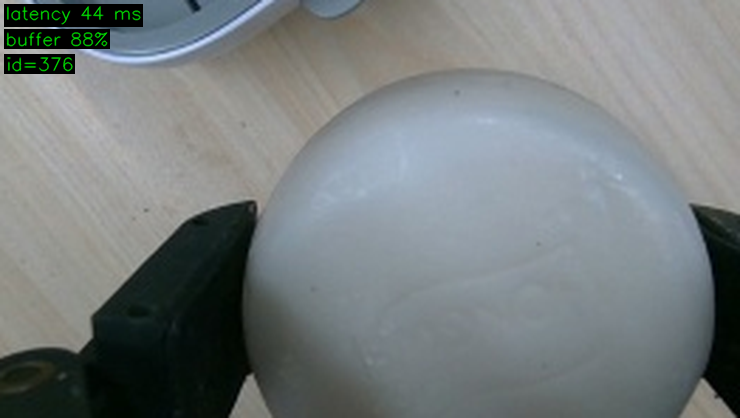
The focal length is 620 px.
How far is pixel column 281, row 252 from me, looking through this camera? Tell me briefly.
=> Looks like 7.3 cm.
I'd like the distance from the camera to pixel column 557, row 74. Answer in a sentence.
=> It's about 19.6 cm away.
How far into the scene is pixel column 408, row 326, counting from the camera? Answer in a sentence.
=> Its depth is about 7.0 cm.
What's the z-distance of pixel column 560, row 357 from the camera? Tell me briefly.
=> 6.9 cm from the camera.
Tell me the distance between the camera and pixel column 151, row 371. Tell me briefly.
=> Estimated at 6.6 cm.
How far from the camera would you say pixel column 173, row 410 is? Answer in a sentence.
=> I'd say 6.8 cm.
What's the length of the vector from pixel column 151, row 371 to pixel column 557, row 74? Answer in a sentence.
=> It's about 16.6 cm.
